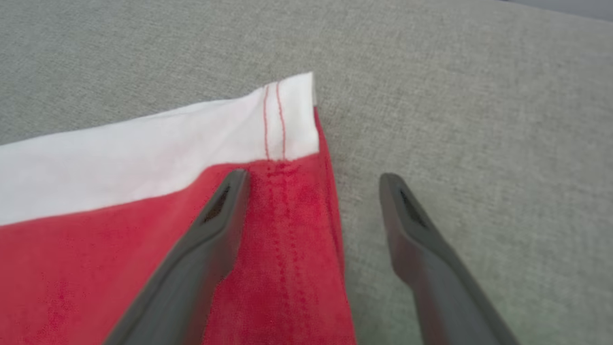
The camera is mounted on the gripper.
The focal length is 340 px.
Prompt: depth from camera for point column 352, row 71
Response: About 0.144 meters.

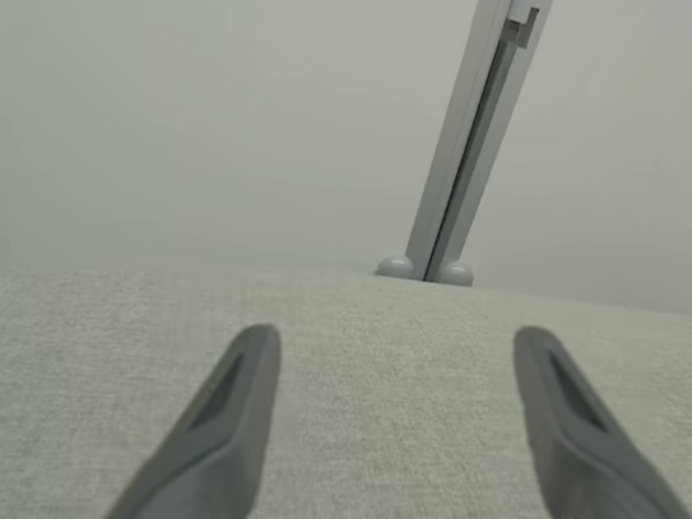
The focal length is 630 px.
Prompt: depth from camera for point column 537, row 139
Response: About 0.626 meters.

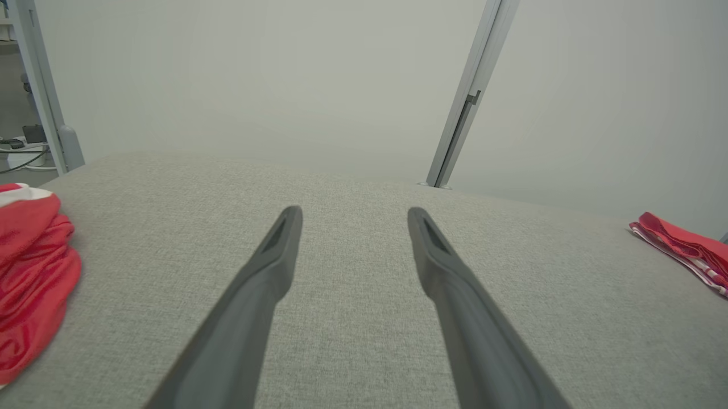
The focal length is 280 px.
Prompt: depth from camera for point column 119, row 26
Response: About 0.603 meters.

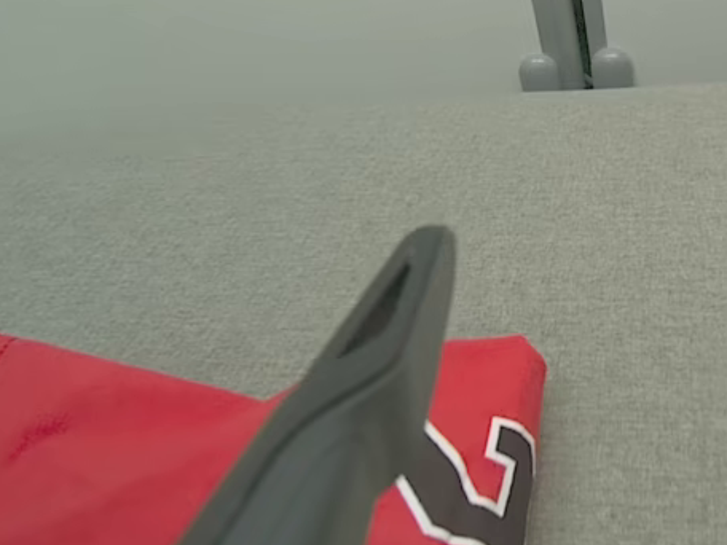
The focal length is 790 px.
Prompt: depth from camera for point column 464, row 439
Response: About 0.226 meters.

